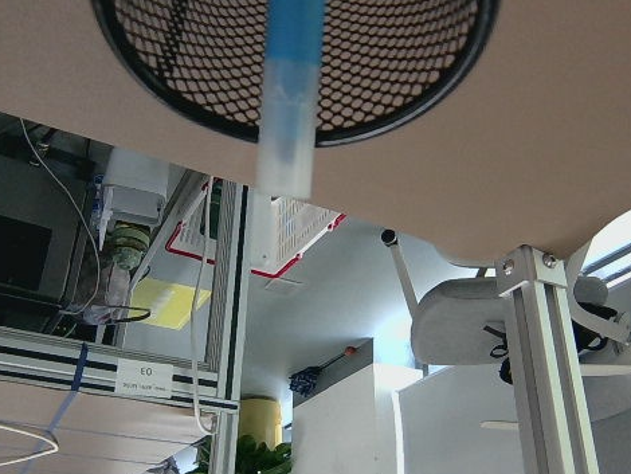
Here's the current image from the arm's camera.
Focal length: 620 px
- What's the distance to point column 3, row 57 from the camera position?
a: 66.8 inches b: 11.2 inches c: 36.8 inches d: 20.3 inches
- b
- What is the Euclidean distance between point column 26, row 343 and point column 364, row 159?
a: 46.9 inches b: 15.2 inches c: 26.7 inches d: 8.7 inches
- c
- Which lies at a shorter distance from the camera: point column 587, row 26 or point column 44, row 245?
a: point column 44, row 245 b: point column 587, row 26
- b
- Can you tell me whether point column 364, row 159 or point column 73, row 278 is closer to the camera?
a: point column 73, row 278 b: point column 364, row 159
- b
- Please determine whether point column 26, row 343 is closer to the camera than point column 451, row 188.
a: No b: Yes
- a
